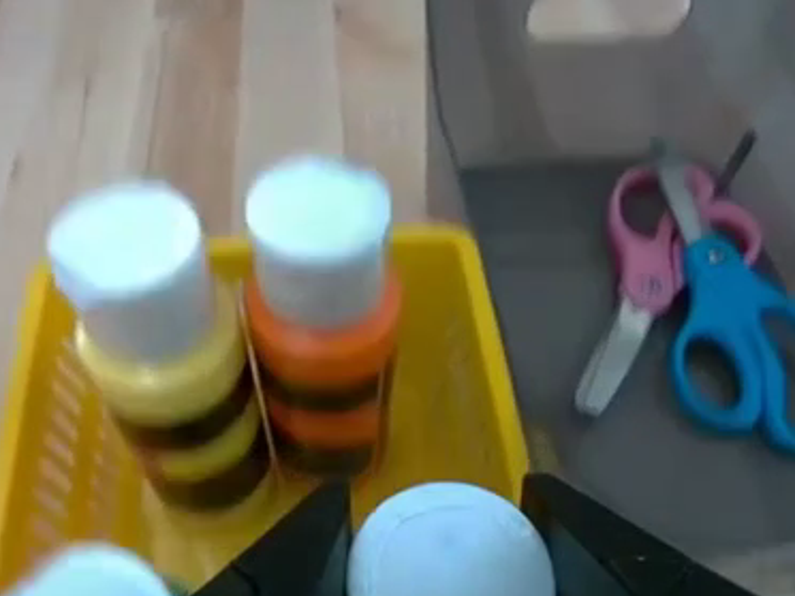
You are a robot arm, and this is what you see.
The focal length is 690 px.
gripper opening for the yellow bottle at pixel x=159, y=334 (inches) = 1.2
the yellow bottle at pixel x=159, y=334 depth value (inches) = 5.0
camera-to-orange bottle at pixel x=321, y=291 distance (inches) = 5.0
